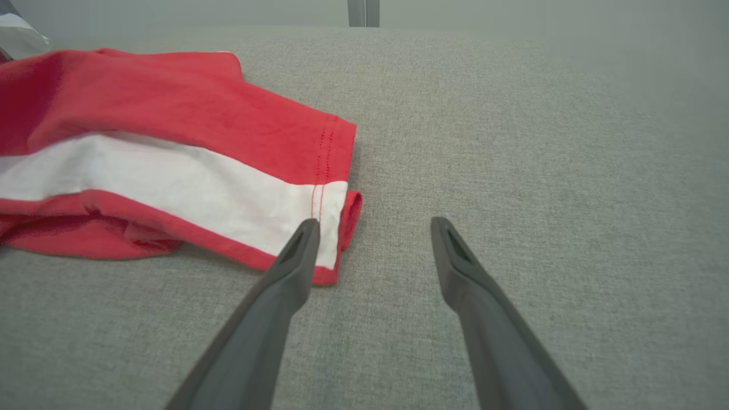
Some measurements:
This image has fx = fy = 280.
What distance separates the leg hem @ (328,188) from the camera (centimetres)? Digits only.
13.5

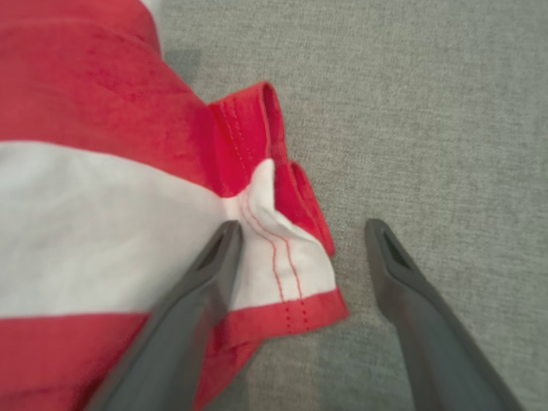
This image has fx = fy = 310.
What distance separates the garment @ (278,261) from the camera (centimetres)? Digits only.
9.6

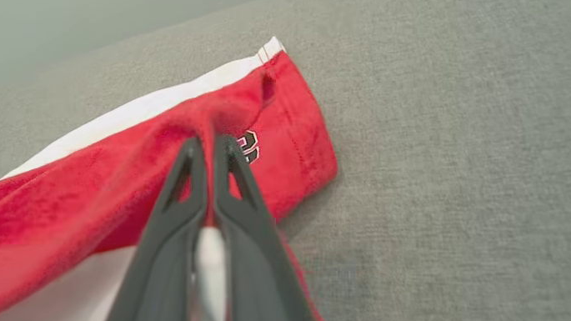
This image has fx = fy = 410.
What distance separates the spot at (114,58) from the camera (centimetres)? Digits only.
37.4

